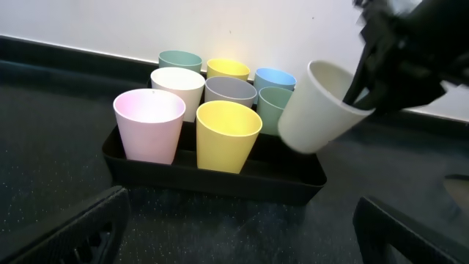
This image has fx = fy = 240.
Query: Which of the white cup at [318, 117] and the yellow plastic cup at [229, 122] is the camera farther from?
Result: I think the yellow plastic cup.
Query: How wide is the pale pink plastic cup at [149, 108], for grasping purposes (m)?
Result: I'd say 0.065 meters.
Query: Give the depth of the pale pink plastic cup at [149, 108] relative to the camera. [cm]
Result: Its depth is about 29.5 centimeters.
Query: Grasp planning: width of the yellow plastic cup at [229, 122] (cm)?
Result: The yellow plastic cup at [229, 122]: about 6.5 centimeters.
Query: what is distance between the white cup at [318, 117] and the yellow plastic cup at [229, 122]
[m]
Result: Roughly 0.114 meters.
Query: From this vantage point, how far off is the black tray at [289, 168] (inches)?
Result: Its depth is about 14.1 inches.
